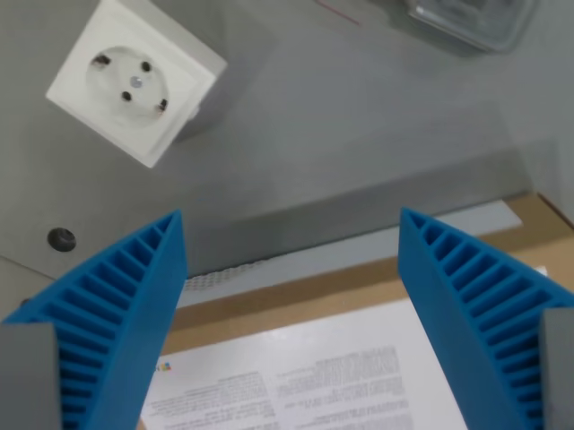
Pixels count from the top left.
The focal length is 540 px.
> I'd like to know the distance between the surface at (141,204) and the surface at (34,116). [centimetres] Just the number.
8
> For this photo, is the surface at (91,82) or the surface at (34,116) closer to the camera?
surface at (91,82)
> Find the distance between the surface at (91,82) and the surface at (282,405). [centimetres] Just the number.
21
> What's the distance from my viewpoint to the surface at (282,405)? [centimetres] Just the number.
33
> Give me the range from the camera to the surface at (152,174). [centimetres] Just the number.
33
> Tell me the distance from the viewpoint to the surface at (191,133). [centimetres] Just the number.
32
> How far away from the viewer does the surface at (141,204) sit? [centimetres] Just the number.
34
